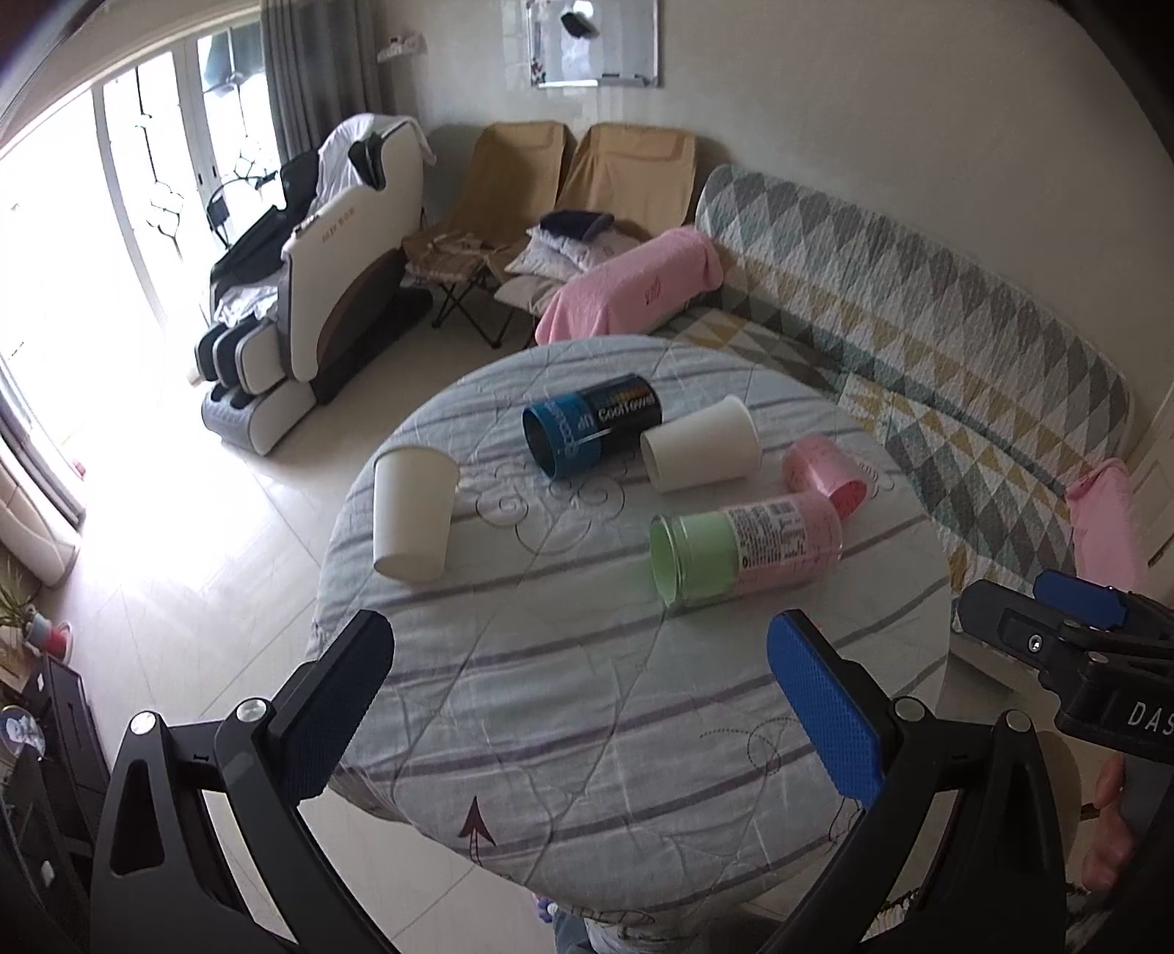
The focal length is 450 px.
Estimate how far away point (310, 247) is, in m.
1.186
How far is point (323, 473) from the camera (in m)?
1.374
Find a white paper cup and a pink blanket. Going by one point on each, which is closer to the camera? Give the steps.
White paper cup: pixel (413, 478), depth ~ 31.7 cm
Pink blanket: pixel (625, 296), depth ~ 97.2 cm
Depths: 31.7 < 97.2
Closer: white paper cup
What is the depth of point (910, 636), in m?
0.277
